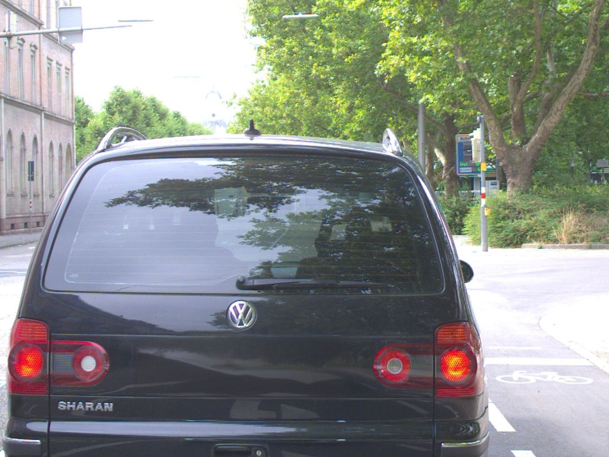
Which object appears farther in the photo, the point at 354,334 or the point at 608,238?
the point at 608,238

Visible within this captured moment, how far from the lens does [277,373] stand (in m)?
5.28

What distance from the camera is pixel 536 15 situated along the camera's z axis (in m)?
38.6

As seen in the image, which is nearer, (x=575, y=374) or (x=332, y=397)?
(x=332, y=397)

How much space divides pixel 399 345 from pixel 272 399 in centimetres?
47

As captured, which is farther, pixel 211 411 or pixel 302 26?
pixel 302 26

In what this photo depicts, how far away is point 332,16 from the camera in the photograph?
199ft

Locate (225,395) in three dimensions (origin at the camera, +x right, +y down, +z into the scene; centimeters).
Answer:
(-26, 53, 511)

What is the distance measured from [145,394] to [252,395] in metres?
0.35

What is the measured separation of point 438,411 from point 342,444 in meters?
0.33

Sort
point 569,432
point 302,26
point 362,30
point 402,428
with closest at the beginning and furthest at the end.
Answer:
point 402,428, point 569,432, point 362,30, point 302,26

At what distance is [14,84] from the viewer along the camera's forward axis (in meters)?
67.2

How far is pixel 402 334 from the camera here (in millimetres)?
5129

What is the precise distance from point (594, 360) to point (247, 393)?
32.6 feet

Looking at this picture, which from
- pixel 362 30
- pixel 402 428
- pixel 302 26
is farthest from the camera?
pixel 302 26

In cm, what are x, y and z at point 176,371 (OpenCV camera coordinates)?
(-42, 46, 516)

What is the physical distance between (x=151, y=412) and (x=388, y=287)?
88 cm

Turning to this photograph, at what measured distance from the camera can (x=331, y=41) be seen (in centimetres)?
6088

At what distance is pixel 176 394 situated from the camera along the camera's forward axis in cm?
516

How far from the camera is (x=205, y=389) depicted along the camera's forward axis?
5.16 meters

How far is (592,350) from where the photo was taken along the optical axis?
1560 centimetres

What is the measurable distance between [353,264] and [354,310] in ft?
0.66

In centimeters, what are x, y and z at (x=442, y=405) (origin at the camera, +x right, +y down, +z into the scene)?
(45, 58, 520)
